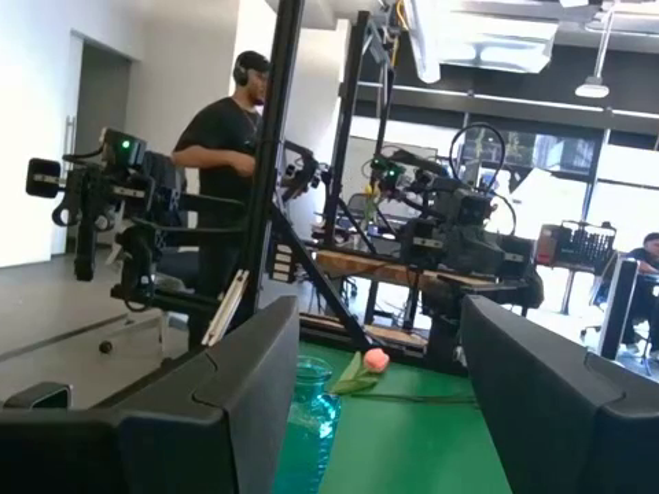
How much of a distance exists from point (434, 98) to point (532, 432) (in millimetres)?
4057

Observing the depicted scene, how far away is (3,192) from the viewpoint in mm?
3398

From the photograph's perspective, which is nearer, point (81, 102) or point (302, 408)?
point (302, 408)

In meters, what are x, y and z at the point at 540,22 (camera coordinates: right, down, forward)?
(1.567, -1.668, 3.185)

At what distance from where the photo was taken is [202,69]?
12.109 feet

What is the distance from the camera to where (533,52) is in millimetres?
3381

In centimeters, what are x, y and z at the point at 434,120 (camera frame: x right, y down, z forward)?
(92.0, -110.8, 382.2)

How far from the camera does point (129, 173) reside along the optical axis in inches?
24.35

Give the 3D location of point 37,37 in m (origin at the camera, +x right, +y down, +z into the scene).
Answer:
(-2.193, -1.576, 3.400)

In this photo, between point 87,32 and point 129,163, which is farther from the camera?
point 87,32

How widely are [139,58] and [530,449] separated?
438.6 cm

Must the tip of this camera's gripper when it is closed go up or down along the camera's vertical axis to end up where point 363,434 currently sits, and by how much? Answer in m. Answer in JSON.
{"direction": "down", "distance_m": 0.186}

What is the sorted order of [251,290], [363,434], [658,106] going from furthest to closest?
1. [658,106]
2. [251,290]
3. [363,434]

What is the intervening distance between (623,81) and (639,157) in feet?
2.08

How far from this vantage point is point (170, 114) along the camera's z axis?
12.416 ft

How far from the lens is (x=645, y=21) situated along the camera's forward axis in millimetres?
3026

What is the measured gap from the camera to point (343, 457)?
437 millimetres

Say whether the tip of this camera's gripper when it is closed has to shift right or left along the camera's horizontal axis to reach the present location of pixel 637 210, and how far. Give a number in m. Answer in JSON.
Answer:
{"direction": "right", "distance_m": 2.443}

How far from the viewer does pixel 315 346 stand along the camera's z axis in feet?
2.27

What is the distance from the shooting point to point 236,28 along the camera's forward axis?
3.58 meters

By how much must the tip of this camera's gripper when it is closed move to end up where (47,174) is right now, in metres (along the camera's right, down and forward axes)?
(-0.391, -0.114, 0.496)

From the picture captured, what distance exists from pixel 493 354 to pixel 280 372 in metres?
0.04

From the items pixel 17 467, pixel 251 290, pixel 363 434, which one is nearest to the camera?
pixel 17 467

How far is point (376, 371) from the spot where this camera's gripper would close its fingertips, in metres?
0.53

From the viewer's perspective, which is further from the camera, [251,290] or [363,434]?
[251,290]

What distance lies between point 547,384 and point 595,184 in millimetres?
4064

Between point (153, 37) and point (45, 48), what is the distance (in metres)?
0.79
